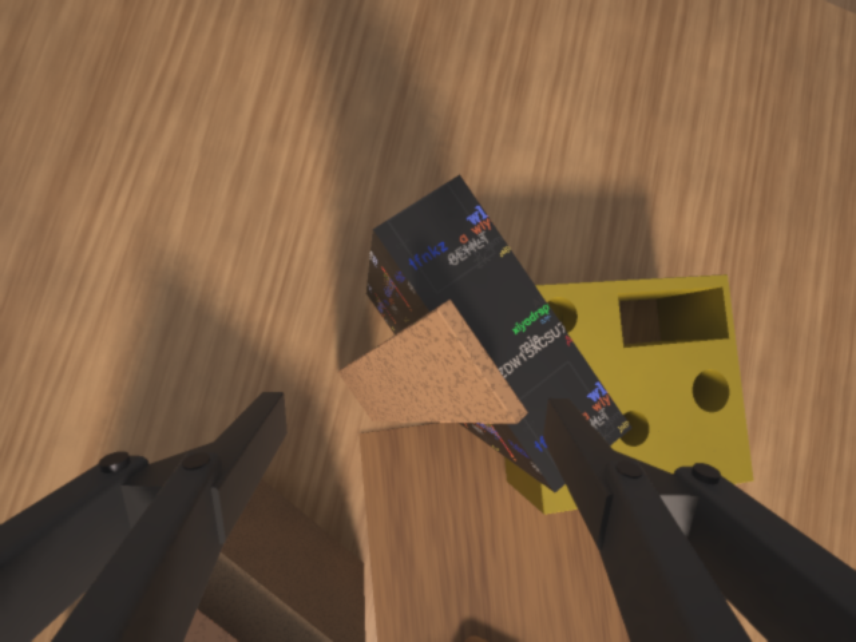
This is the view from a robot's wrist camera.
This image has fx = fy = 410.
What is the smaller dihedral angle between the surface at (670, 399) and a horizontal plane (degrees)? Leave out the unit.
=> 0
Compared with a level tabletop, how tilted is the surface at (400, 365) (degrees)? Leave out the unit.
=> 75
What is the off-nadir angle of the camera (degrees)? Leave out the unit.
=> 10
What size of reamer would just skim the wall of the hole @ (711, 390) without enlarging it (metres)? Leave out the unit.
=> 0.03
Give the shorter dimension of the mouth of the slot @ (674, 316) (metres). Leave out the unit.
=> 0.04
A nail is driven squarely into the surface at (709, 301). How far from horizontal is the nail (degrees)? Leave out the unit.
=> 0
